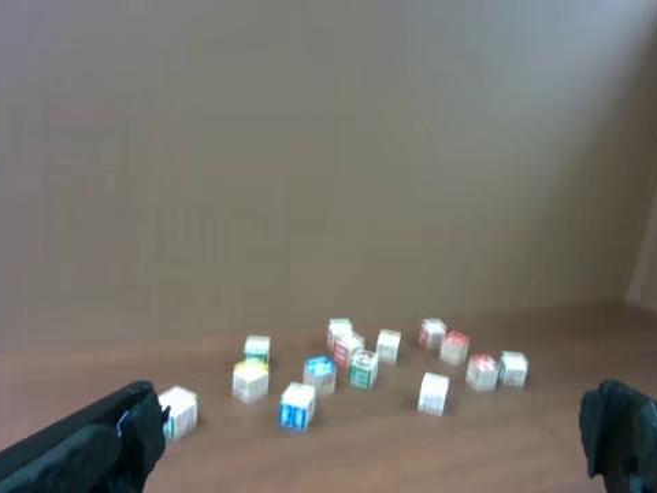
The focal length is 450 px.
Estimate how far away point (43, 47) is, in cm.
46.6
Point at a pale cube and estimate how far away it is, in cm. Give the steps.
Pixel: (178, 399)
Opposite edges: (177, 386), (177, 438)
Size in pixels = 438 − 386 = 52 px
Actual size ≈ 5.0 cm
Distance = focal length × actual size / size in pixels = 450 × 5.0 / 52 = 43.3 cm
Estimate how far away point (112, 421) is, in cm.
7.8
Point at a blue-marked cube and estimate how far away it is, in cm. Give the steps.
Pixel: (318, 377)
Opposite edges: (319, 356), (319, 395)
Size in pixels = 395 − 356 = 39 px
Actual size ≈ 4.5 cm
Distance = focal length × actual size / size in pixels = 450 × 4.5 / 39 = 51.9 cm
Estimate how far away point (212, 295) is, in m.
0.625
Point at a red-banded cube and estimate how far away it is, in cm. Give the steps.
Pixel: (482, 371)
Opposite edges: (479, 391), (486, 355)
Size in pixels = √((486 − 479)² + (391 − 355)²) = 37 px
Actual size ≈ 4.9 cm
Distance = focal length × actual size / size in pixels = 450 × 4.9 / 37 = 59.6 cm
